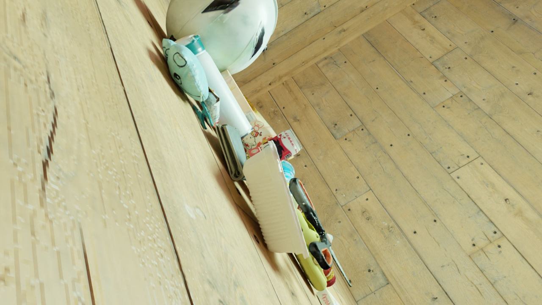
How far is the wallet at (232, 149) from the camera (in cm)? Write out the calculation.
Edges: (224, 124), (243, 180)
Actual span across the view: about 10.5 cm
Apparent span = sqrt((243 - 224)^2 + (180 - 124)^2) = 59 px
Focal length: about 390 px
Distance from the camera = focal length * actual span / apparent span = 390 * 10.5 / 59 = 69.4 cm
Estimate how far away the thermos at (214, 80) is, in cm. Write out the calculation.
Edges: (184, 36), (243, 137)
Actual span across the view: about 23.2 cm
Apparent span = sqrt((243 - 184)^2 + (137 - 36)^2) = 117 px
Distance from the camera = focal length * actual span / apparent span = 390 * 23.2 / 117 = 77.3 cm
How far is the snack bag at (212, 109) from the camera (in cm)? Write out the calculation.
Edges: (213, 90), (213, 125)
Actual span across the view: about 6.4 cm
Apparent span = 125 - 90 = 35 px
Distance from the camera = focal length * actual span / apparent span = 390 * 6.4 / 35 = 71.3 cm
